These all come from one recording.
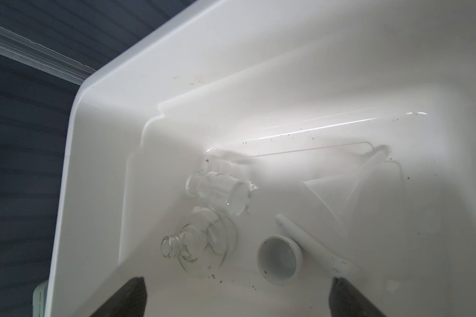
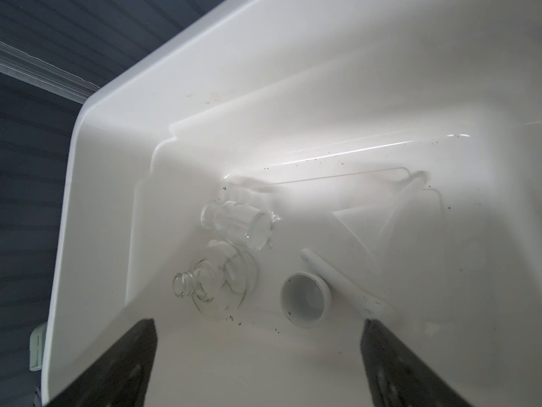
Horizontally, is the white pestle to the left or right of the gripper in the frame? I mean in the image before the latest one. Right
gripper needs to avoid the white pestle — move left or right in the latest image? Left
